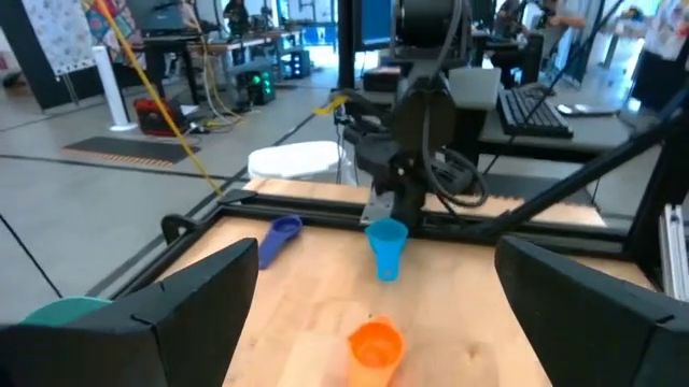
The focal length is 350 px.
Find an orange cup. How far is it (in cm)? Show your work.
Position in the image: (375, 346)
Endpoints: (349, 350), (404, 353)
Size in pixels = √((404 - 349)² + (353 - 350)²) = 55 px
Real size ≈ 6.0 cm
Depth = focal length × real size / size in pixels = 350 × 6.0 / 55 = 38.2 cm
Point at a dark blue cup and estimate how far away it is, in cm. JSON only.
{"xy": [278, 239], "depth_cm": 59.4}
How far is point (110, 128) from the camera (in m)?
4.262
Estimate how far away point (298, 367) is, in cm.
39.9
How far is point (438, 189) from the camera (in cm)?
40.5
